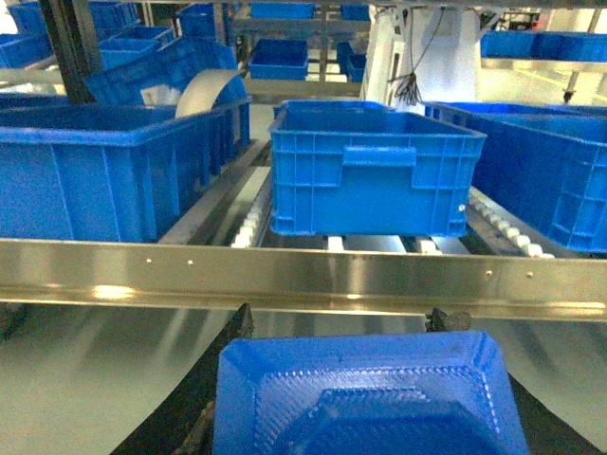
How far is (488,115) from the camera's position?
0.90 metres

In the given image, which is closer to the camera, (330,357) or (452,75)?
(330,357)

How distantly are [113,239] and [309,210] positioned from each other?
0.28m

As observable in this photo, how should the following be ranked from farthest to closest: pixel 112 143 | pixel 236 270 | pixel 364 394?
pixel 236 270 → pixel 112 143 → pixel 364 394

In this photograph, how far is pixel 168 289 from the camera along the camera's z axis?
21.51 inches

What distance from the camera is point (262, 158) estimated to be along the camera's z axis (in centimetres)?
116.9

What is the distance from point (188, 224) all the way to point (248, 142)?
0.78 metres

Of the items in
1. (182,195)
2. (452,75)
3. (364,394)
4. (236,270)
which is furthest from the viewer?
(452,75)

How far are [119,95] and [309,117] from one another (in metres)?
0.48

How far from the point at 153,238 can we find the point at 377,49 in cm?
146.4

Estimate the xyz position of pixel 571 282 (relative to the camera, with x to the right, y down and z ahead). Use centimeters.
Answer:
(36.1, 6.3, 53.2)

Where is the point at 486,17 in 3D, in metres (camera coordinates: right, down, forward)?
(0.676, -0.856, 1.481)

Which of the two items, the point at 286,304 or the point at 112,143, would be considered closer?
the point at 112,143

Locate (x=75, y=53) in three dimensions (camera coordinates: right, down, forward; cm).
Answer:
(-65.6, -51.1, 105.8)

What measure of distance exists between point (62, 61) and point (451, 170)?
1.07 meters

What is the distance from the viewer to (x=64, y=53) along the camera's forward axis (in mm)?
1050

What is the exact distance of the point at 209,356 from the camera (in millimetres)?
80

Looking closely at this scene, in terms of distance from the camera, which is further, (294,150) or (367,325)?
(367,325)

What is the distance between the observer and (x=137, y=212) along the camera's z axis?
1.679ft

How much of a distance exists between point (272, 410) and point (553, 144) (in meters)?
0.69

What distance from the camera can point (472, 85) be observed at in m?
1.56

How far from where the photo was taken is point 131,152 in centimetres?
47.7

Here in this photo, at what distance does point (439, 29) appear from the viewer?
1484mm
